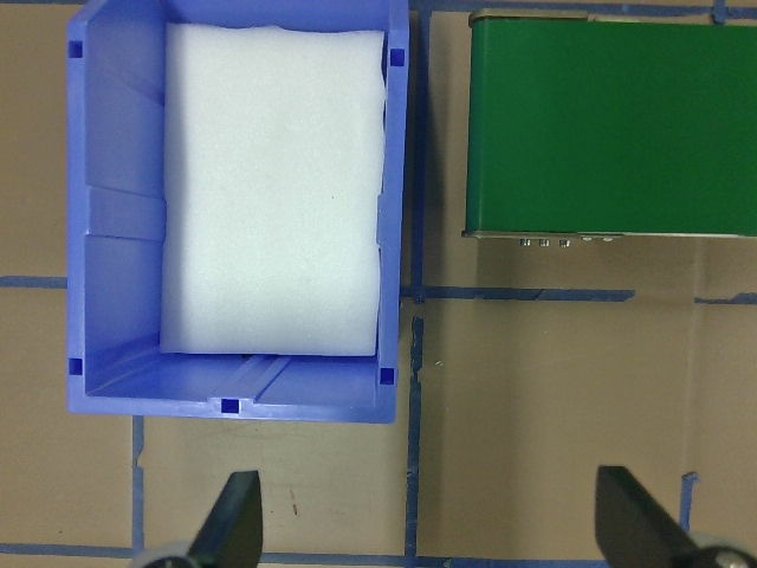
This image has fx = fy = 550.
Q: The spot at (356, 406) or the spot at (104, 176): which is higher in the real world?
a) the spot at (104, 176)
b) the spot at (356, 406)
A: b) the spot at (356, 406)
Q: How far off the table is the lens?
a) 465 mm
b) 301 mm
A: a) 465 mm
